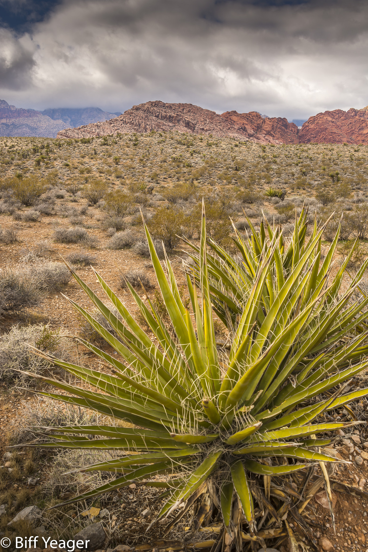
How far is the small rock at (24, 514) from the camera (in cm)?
184.7
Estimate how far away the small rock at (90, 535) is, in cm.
173.0
